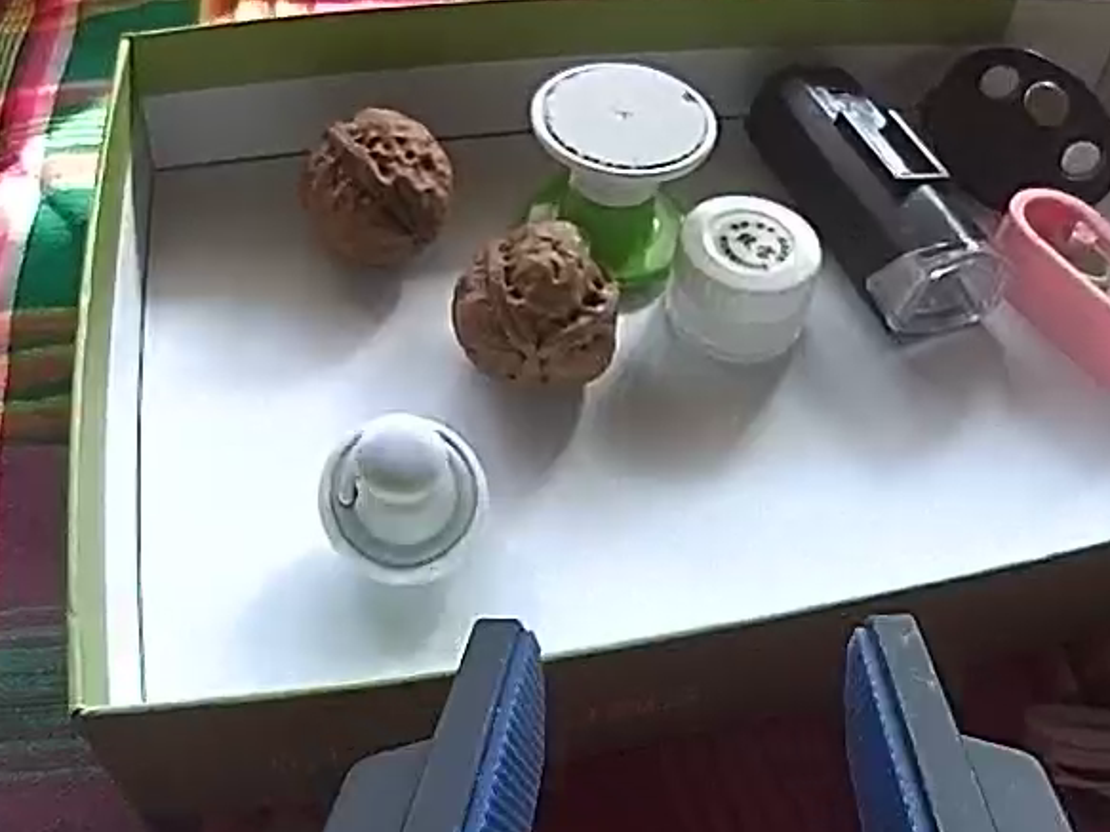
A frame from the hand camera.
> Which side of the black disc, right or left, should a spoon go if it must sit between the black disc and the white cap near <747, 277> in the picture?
left
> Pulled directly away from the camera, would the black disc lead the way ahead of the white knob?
yes
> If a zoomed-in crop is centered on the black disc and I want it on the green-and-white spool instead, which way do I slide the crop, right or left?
left
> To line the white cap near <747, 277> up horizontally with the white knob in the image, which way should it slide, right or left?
left
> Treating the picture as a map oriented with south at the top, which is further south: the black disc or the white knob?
the black disc
